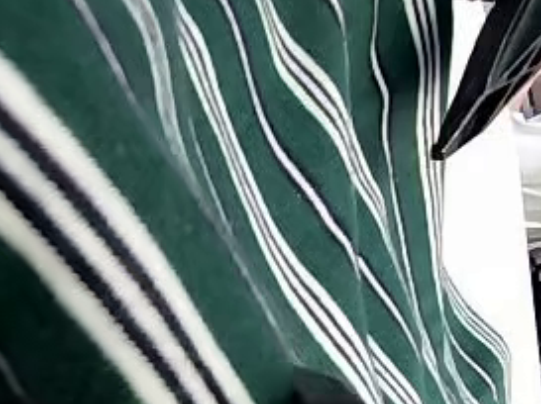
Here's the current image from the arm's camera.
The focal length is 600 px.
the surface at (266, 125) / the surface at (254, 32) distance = 2.1 cm
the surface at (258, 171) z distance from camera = 13.5 cm
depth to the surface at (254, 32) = 14.5 cm
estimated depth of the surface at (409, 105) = 21.1 cm
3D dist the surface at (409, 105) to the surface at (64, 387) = 16.6 cm
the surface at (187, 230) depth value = 7.7 cm
